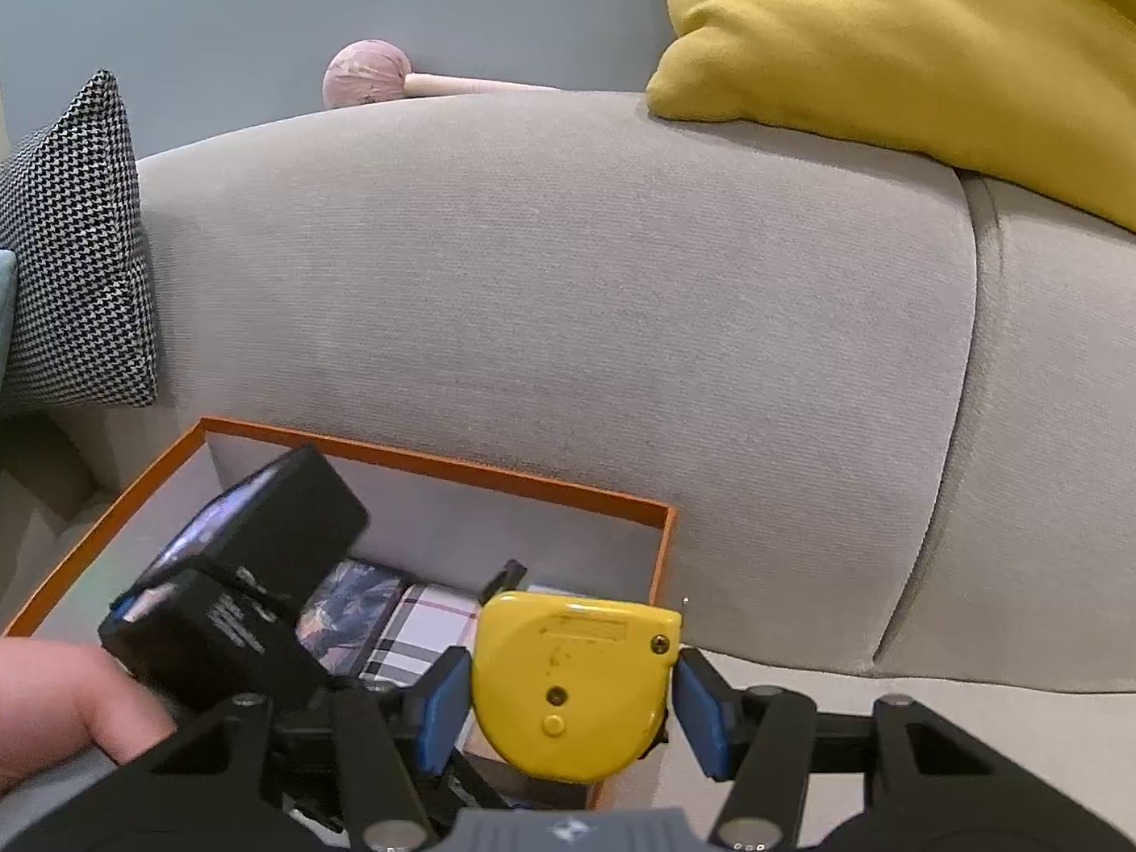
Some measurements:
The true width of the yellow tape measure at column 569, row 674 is 0.038 m.
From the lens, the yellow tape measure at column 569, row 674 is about 0.115 m away.
